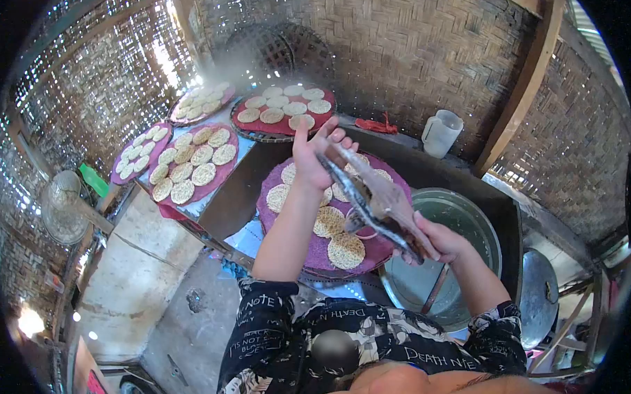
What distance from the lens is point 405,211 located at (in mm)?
306

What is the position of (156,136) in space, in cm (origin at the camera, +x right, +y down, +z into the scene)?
(-68.6, -26.5, 70.4)

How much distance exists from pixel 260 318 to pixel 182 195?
442mm

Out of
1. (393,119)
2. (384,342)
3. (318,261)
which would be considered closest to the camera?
(384,342)

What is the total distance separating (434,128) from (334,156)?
0.526m

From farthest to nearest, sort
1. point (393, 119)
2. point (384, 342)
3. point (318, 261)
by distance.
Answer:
point (393, 119) → point (318, 261) → point (384, 342)

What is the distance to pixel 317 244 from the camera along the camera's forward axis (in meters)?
0.474

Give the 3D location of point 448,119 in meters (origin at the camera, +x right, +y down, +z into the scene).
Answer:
(0.501, -0.295, 0.653)

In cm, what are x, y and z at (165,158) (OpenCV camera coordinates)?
(-52.8, -13.6, 61.0)

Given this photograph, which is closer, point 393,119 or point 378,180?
point 378,180

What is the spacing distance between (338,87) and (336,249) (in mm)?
665

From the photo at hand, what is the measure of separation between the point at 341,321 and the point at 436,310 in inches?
17.06

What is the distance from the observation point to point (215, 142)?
0.632 m

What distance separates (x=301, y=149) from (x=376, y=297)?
0.507 m

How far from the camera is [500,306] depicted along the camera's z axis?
0.218m

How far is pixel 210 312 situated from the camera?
47.42 inches

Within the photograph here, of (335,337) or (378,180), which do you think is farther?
(378,180)

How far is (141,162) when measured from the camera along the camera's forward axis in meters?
0.613

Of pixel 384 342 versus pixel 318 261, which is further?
pixel 318 261

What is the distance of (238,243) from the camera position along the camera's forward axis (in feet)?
2.262

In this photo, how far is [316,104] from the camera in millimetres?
692

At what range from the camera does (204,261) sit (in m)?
1.413

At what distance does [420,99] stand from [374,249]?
1.914 feet
